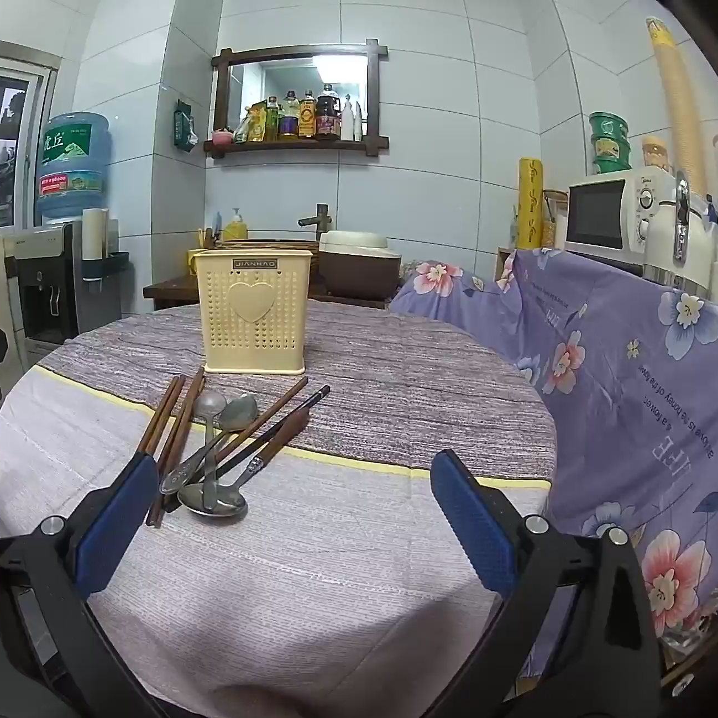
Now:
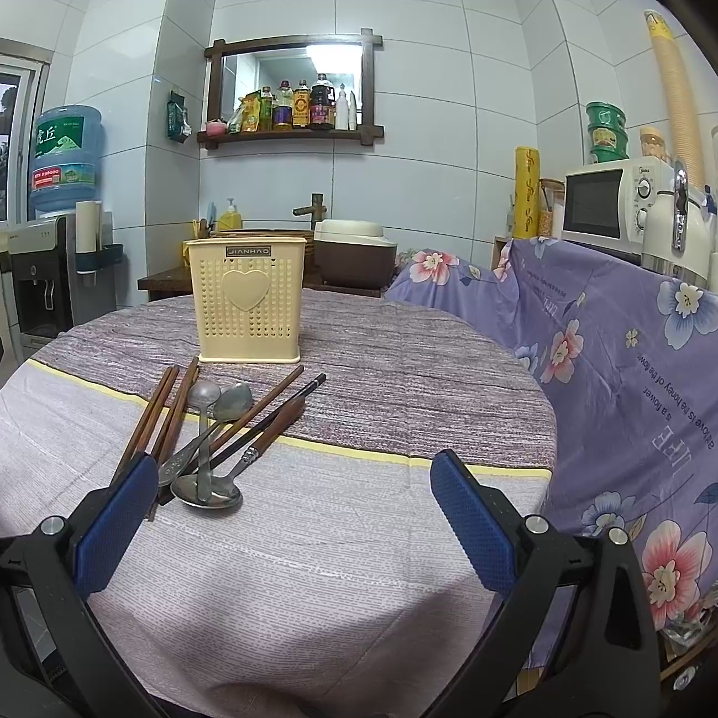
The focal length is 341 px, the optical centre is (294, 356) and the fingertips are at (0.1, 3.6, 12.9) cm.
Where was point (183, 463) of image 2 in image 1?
[190, 472]
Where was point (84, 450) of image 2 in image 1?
[91, 457]
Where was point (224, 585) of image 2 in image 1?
[228, 590]
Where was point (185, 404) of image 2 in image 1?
[191, 414]
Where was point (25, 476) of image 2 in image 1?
[31, 481]
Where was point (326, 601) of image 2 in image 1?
[327, 606]
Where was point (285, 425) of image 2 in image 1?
[290, 436]
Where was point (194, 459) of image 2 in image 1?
[200, 468]
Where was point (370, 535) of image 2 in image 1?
[370, 543]
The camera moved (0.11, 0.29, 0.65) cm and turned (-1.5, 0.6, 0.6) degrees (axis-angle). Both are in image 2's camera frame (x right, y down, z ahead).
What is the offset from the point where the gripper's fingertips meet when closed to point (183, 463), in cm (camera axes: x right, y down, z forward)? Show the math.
Same point in image 1: (190, 472)
Lens distortion: small
With the camera's turn undone = (190, 472) rotated by (1.5, -0.6, -0.6) degrees = (188, 464)
Parallax in x = 188 − 183 = 5 px, too small to triangulate
Estimated depth ≈ 23.4 cm
Right of the camera ≈ -8.2 cm
Down from the camera ≈ 7.9 cm
Offset = (right, down, depth) − fingertips = (-8.2, 7.9, 23.4) − (0.1, 3.6, 12.9) = (-8.3, 4.3, 10.5) cm
Between the fingers? no
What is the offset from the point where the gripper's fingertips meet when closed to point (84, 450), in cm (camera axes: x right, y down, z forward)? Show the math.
Same point in image 1: (91, 457)
Lens distortion: too large to triangulate
Estimated depth ≈ 25.2 cm
Right of the camera ≈ -18.5 cm
Down from the camera ≈ 8.3 cm
Offset = (right, down, depth) − fingertips = (-18.5, 8.3, 25.2) − (0.1, 3.6, 12.9) = (-18.6, 4.7, 12.3) cm
Between the fingers? no
